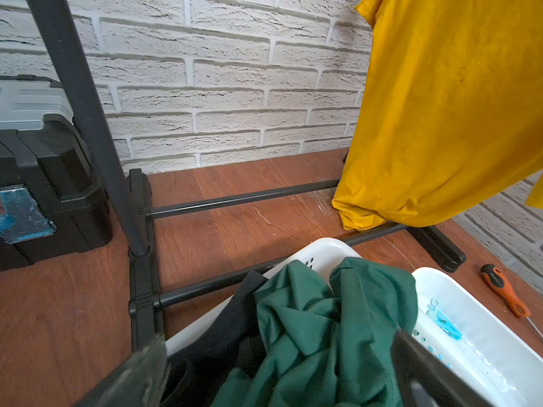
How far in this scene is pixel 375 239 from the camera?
19.38 inches

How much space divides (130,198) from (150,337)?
0.510 feet

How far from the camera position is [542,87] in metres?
0.249

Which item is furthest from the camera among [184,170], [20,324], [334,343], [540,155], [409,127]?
[184,170]

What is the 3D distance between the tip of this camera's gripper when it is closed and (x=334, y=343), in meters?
0.125

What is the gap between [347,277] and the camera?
0.266 meters

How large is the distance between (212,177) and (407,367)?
51.8 centimetres

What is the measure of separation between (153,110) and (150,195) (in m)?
0.160

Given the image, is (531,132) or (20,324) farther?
(20,324)

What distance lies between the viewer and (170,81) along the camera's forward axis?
1.505 ft

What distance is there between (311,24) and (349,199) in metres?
0.366

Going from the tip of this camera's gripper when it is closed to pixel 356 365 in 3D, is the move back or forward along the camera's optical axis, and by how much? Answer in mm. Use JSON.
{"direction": "forward", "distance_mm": 79}

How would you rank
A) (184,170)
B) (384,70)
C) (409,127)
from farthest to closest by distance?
1. (184,170)
2. (384,70)
3. (409,127)

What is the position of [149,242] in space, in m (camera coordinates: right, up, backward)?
(-0.193, -0.059, -0.373)

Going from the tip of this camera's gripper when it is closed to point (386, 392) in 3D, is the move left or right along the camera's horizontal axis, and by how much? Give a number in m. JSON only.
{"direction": "right", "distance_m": 0.077}

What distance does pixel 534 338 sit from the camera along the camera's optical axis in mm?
389

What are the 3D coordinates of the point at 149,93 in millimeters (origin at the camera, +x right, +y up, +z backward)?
(-233, 198, -456)

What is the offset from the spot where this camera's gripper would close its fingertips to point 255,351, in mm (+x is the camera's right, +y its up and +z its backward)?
(-19, -75, -114)

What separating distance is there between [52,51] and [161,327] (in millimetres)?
274

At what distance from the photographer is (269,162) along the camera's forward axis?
0.632 meters

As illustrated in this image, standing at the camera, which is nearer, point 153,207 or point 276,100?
point 153,207

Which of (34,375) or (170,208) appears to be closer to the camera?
(34,375)

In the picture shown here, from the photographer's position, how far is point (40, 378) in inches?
10.50

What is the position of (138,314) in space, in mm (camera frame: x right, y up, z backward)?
(-164, -129, -287)

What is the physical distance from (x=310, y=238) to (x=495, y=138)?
31.5 centimetres

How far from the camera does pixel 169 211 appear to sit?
1.377 ft

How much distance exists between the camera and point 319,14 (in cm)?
49.5
